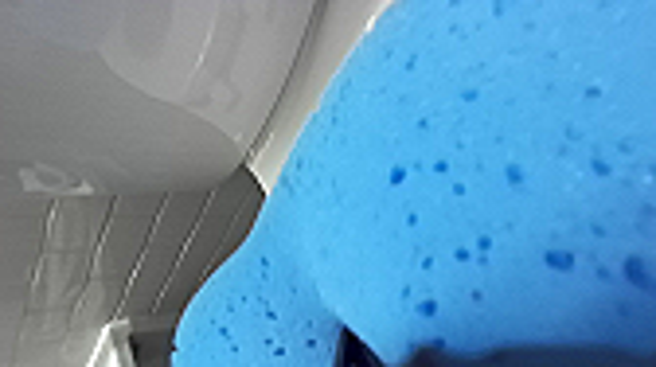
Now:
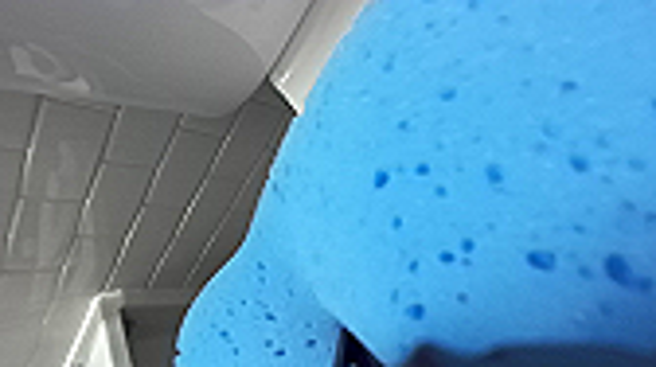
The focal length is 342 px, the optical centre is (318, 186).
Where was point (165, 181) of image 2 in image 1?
[164, 226]
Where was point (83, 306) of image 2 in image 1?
[96, 334]
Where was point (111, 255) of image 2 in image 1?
[119, 291]
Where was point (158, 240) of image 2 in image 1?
[159, 274]
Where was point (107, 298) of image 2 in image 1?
[115, 328]
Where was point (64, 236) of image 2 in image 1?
[78, 278]
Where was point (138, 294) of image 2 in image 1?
[144, 321]
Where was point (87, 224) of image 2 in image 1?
[98, 268]
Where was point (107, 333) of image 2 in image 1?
[117, 358]
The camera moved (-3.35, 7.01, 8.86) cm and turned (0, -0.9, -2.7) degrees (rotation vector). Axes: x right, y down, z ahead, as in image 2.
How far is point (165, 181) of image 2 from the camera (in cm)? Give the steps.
In image 1: (164, 226)
Lens distortion: small
Corrected for the turn = (164, 226) rotated by (0, 0.9, 2.7) degrees = (169, 219)
Shift in y = 219 − 181 = 38 px
Pixels from centre = 219 − 186 = 33 px
Depth = (focal length × move down − pixels from centre × move ahead) ÷ shift = (342 × 7.01 − 33 × 8.86) ÷ 38 = (2397.42 − 292.38) ÷ 38 = 2105.04 ÷ 38 = 55.4 cm
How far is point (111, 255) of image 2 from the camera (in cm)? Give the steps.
In image 1: (119, 291)
Lens distortion: small
Corrected for the turn = (119, 291) rotated by (0, 0.9, 2.7) degrees = (121, 281)
Shift in y = 281 − 255 = 26 px
Pixels from centre = 281 − 186 = 95 px
Depth = (focal length × move down − pixels from centre × move ahead) ÷ shift = (342 × 7.01 − 95 × 8.86) ÷ 26 = (2397.42 − 841.7) ÷ 26 = 1555.72 ÷ 26 = 59.8 cm
